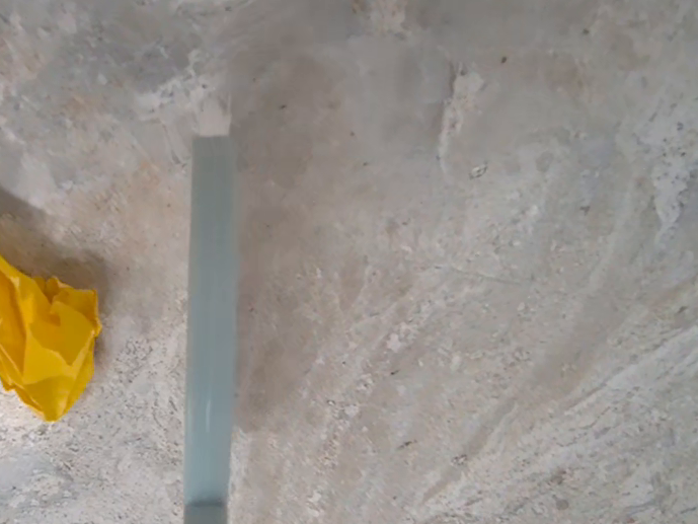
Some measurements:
Measured from the camera, pixel (558,363) is 25.3 centimeters away.
From the lens, pixel (14,195) is about 17.3 centimeters away.
The distance from pixel (259,192) to pixel (492,390) is 10.7 centimeters.
Pixel (442,262) lies at roughly 22.5 centimeters from the camera.
Looking through the camera, pixel (77,222) is about 18.2 centimeters away.
Pixel (277,263) is at a depth of 20.6 centimeters.
The 3D distance between pixel (442,262) and pixel (77,222) comes to 11.1 centimeters.
